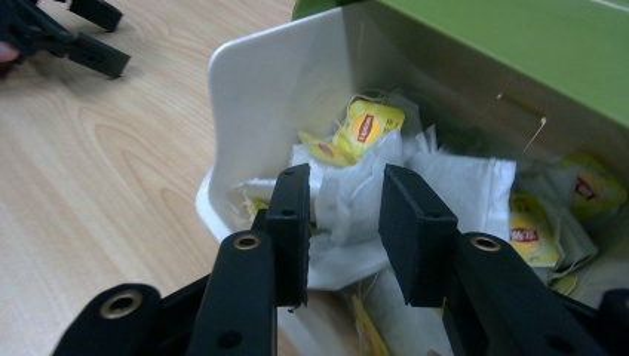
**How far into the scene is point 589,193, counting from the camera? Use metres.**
About 0.149m.

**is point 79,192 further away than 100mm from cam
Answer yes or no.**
Yes.

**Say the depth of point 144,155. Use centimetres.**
About 22.9cm.

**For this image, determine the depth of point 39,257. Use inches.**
About 7.0in.

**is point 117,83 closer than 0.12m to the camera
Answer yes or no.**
No.

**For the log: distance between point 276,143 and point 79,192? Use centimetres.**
About 14.5cm.

